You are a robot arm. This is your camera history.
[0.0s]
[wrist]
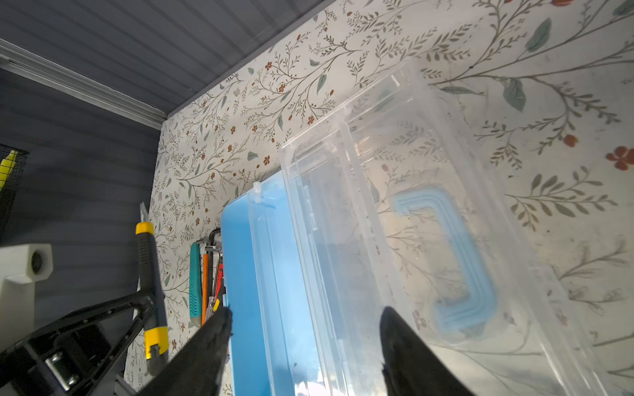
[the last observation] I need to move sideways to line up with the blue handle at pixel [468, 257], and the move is 0.16m to the right.
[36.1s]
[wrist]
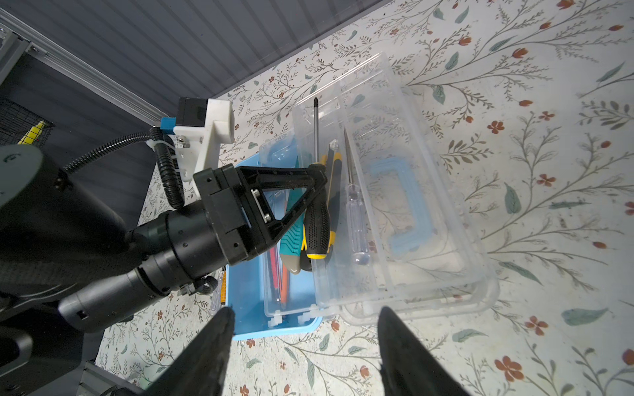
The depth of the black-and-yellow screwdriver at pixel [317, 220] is 0.21m.
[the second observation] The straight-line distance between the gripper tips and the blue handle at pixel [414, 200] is 0.26m.
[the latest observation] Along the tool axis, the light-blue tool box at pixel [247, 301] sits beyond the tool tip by 0.18m.
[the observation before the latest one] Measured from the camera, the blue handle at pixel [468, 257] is 0.22m away.
